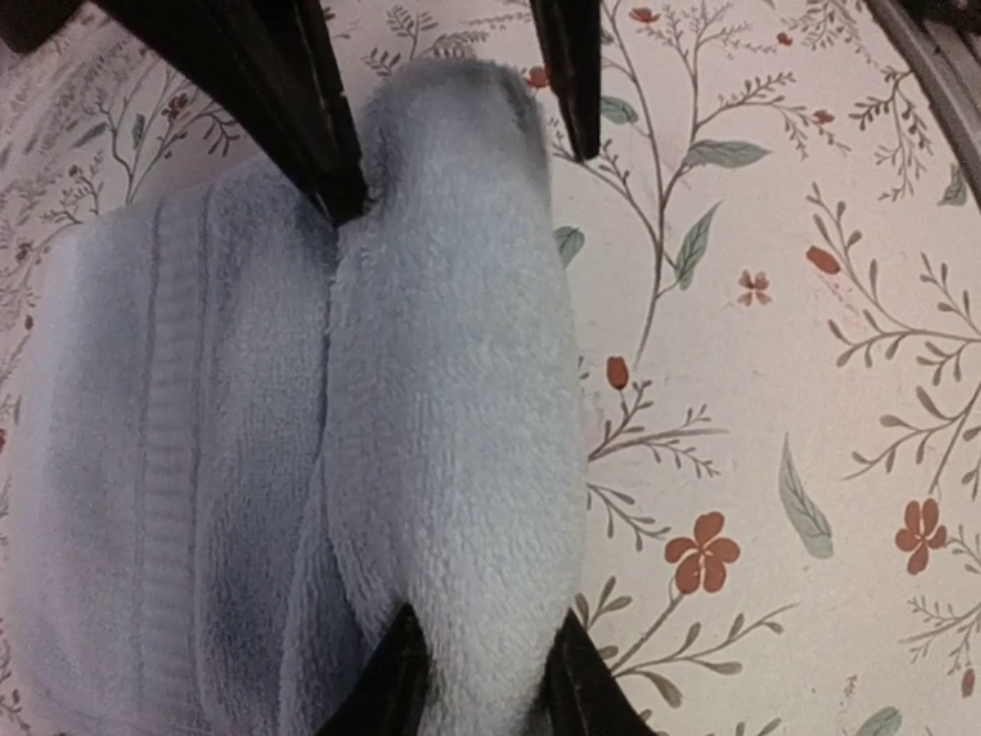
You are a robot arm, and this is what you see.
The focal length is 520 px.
From the end effector fingertips to the fleecy pale-blue towel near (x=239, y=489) it is 7cm.
